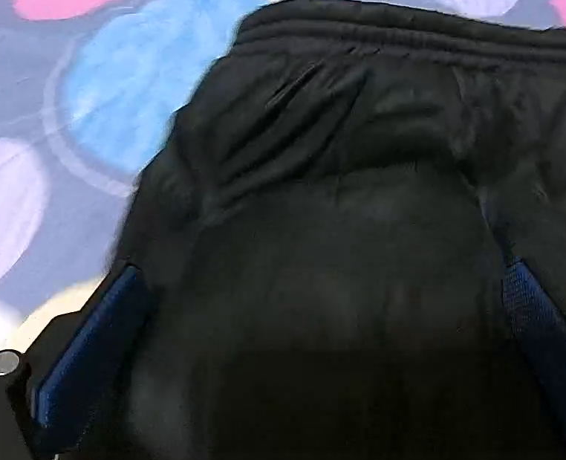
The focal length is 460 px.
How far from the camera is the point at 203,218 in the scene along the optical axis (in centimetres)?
14.8

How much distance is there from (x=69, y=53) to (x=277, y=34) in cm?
15.1

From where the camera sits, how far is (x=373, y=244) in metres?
0.133

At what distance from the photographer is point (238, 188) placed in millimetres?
148

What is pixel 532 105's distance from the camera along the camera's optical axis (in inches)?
5.33

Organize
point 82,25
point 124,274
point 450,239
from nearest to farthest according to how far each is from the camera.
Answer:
point 124,274 → point 450,239 → point 82,25

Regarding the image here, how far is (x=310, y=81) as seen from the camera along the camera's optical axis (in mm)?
136

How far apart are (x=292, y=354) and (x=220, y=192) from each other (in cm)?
6.0

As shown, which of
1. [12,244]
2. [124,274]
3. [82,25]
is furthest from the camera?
[82,25]

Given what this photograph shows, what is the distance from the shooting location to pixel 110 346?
99mm

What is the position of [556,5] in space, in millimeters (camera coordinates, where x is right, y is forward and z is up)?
(190, 249, 150)

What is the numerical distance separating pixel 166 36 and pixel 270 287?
0.564 feet

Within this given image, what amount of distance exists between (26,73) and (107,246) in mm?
132

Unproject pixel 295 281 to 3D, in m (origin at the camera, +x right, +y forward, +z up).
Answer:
(0.003, 0.128, -0.014)

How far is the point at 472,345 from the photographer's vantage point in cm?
11.0

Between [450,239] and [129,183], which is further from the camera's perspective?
[129,183]

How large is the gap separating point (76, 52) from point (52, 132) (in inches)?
2.47

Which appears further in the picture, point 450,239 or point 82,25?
point 82,25

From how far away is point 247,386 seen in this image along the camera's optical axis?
111 millimetres

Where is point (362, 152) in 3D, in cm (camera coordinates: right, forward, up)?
(2.5, 14.3, 2.4)

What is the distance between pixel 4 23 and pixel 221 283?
0.857 ft

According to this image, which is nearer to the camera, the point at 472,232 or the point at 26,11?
the point at 472,232

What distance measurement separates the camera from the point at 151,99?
20.8cm
